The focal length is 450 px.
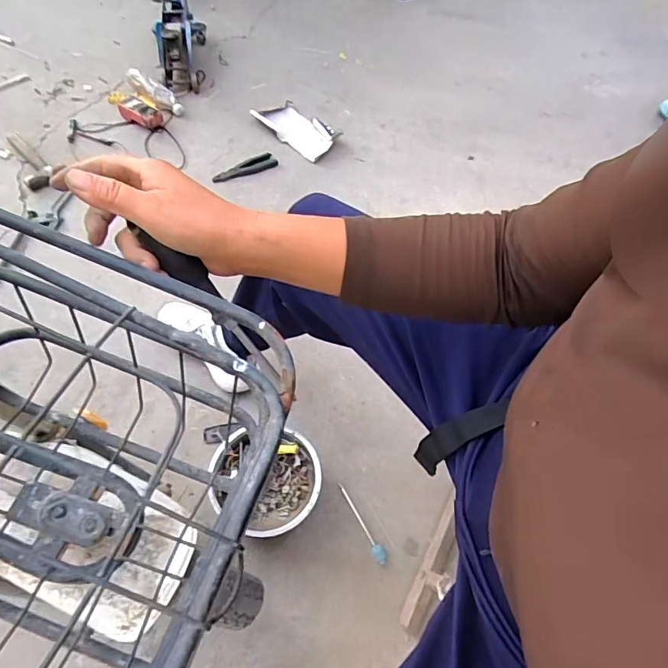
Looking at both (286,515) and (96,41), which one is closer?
(286,515)

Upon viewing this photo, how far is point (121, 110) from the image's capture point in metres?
1.178

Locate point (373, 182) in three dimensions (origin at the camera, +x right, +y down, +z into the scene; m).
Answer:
(0.108, -0.417, 1.248)

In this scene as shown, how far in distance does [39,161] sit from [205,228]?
3.462 ft

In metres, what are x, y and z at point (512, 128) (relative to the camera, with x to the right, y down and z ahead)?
(0.579, -0.671, 1.490)

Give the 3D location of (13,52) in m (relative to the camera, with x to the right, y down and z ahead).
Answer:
(-0.903, -0.792, 1.244)

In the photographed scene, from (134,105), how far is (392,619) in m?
1.310

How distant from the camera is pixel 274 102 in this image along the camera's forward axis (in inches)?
52.82

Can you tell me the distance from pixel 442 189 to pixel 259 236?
3.564 feet

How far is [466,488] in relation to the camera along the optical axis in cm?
42.1

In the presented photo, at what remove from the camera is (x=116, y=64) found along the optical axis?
1264mm

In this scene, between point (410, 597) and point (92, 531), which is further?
point (410, 597)

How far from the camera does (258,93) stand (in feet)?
4.386

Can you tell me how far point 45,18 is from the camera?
133.8cm

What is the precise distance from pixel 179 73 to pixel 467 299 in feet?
4.053

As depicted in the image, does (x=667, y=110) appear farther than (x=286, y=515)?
Yes

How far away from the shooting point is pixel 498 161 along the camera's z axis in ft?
4.432

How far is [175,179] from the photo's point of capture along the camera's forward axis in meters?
0.312

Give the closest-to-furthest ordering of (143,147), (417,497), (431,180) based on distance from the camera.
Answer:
1. (417,497)
2. (143,147)
3. (431,180)

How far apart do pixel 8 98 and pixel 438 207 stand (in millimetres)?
1210

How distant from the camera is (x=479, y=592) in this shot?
0.380 meters

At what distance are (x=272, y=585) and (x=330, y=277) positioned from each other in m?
0.579

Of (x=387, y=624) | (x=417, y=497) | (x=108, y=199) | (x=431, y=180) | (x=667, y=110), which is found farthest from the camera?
(x=667, y=110)
